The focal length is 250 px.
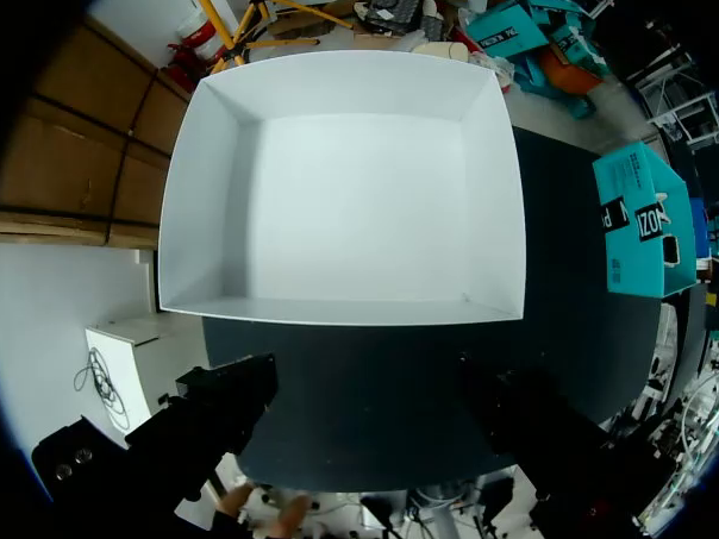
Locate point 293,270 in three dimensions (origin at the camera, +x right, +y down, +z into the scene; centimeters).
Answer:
(-9.3, 0.2, 34.6)

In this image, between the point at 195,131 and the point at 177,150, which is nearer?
the point at 177,150

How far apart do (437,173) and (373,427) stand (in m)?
0.408

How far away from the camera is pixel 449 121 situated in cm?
34.0

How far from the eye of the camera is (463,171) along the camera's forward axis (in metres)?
0.340

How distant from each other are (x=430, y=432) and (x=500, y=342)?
0.190m

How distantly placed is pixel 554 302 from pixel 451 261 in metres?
0.216

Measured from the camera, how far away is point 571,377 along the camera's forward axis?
335mm

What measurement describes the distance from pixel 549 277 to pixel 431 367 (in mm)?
252

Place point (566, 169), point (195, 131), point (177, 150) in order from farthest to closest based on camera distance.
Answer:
point (566, 169), point (195, 131), point (177, 150)

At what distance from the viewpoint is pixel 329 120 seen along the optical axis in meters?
0.344

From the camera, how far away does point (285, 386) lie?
348 mm

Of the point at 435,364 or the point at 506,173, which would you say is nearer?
the point at 506,173

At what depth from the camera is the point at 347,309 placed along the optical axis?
0.889 ft

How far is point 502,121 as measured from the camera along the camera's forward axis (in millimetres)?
209

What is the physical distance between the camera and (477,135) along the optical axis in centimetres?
28.0

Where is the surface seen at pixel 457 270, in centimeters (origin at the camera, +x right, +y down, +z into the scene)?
(14.1, 0.1, 34.2)

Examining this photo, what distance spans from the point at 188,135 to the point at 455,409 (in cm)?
55.1

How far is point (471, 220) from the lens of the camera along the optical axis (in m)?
0.324

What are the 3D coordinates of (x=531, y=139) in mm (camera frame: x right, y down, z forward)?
(313, -242, 336)

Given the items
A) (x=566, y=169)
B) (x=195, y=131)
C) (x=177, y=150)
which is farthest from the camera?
(x=566, y=169)

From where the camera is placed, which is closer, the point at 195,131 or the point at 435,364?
the point at 195,131

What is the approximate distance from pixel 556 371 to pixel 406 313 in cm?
36.5
